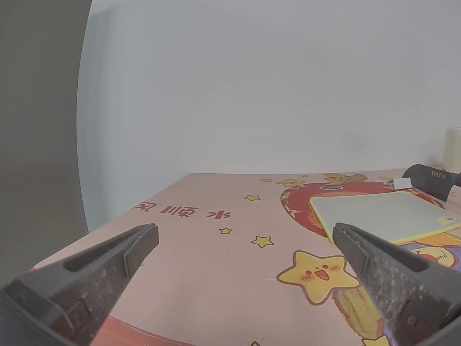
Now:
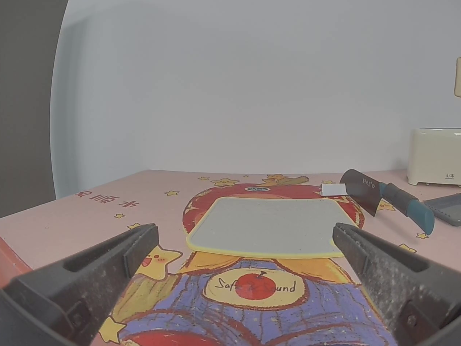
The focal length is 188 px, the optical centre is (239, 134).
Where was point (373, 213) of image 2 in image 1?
[445, 200]
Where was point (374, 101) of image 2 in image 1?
[411, 103]
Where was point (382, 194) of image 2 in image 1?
[454, 183]
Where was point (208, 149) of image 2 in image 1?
[264, 150]
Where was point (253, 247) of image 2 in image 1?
[390, 236]
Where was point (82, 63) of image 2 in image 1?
[108, 56]
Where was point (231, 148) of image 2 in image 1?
[288, 149]
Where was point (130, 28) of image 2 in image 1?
[167, 20]
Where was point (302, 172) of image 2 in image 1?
[352, 170]
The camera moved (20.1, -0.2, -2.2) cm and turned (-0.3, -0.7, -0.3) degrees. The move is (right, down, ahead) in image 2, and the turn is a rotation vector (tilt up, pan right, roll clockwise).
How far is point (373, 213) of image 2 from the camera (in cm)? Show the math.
Same point in image 1: (445, 200)
Lens distortion: too large to triangulate
Depth by eye ~ 27.6 cm
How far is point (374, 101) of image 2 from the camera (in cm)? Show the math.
Same point in image 1: (411, 103)
Lens distortion: too large to triangulate
Depth by eye ~ 59.5 cm
